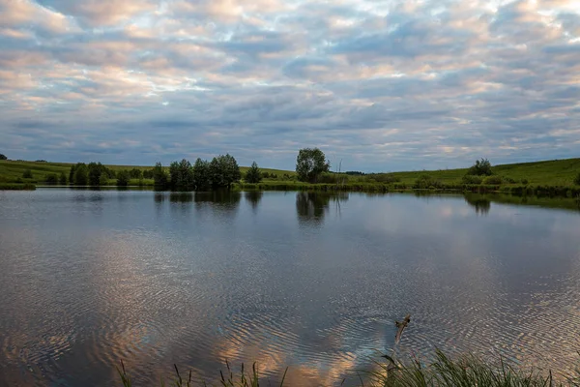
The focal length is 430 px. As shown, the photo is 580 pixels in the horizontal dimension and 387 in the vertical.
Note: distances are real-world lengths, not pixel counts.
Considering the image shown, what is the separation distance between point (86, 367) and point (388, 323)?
6.56 m

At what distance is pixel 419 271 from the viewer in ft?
53.9

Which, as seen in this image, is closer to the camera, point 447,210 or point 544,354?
point 544,354

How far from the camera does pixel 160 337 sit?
30.7 feet

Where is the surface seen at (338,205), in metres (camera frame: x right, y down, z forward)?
(5.91, 1.46, 52.41)

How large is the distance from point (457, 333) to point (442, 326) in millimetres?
463

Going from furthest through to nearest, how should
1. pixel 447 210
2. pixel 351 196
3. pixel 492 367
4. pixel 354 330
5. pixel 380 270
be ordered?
pixel 351 196, pixel 447 210, pixel 380 270, pixel 354 330, pixel 492 367

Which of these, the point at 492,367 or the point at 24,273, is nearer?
the point at 492,367

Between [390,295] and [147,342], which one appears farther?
[390,295]

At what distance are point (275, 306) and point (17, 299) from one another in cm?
707

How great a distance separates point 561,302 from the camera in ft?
40.5

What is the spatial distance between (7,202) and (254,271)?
43882mm

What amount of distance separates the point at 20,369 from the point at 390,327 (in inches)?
297

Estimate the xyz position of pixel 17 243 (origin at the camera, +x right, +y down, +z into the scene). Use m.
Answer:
(-13.30, 2.43, 21.14)

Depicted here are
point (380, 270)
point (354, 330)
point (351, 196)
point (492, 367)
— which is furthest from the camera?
point (351, 196)

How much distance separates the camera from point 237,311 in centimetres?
1120

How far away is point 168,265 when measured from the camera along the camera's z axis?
54.6ft

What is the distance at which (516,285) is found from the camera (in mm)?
14320

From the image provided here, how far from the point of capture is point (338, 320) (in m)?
10.5

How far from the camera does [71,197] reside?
57406mm

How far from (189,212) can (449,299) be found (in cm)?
3036

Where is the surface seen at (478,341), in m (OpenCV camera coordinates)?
(4.07, 3.19, 9.38)

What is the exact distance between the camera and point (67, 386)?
716 cm
